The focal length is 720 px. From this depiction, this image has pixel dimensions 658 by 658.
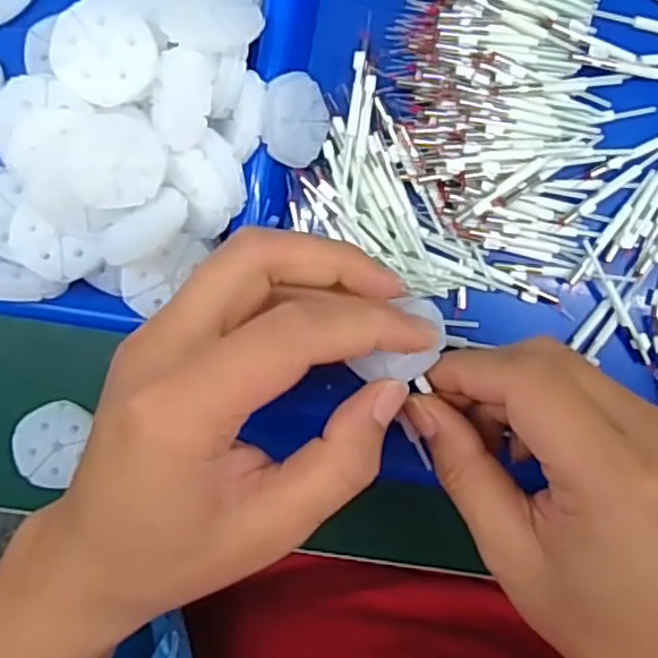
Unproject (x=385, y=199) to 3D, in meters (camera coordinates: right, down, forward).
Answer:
(0.026, -0.058, 0.320)

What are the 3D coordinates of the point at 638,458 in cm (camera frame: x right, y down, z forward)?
(9.8, 4.1, 21.9)

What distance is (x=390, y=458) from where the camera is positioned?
303 millimetres

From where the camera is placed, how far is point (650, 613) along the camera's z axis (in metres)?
0.228

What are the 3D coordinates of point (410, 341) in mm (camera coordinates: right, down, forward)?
(28, 4, 239)

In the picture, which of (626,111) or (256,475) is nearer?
(256,475)

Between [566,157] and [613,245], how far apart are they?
0.052 m

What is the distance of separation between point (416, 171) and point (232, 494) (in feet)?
0.527

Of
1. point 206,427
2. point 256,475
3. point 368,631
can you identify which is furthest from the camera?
point 368,631

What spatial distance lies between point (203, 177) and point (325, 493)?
13.4 centimetres

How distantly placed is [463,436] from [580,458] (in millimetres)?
53

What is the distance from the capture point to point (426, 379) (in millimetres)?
266

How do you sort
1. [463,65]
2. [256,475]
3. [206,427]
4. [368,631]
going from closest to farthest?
1. [206,427]
2. [256,475]
3. [463,65]
4. [368,631]

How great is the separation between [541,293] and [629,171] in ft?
0.235

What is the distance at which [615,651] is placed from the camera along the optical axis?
239 mm

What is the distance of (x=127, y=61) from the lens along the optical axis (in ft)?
0.936

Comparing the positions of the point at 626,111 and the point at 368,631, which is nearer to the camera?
the point at 626,111

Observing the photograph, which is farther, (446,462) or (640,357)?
(640,357)

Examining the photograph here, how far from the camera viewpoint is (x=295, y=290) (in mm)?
252

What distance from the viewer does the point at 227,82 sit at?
290 mm

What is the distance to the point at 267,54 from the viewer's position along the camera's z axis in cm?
30.6

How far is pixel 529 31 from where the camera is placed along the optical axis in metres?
0.302
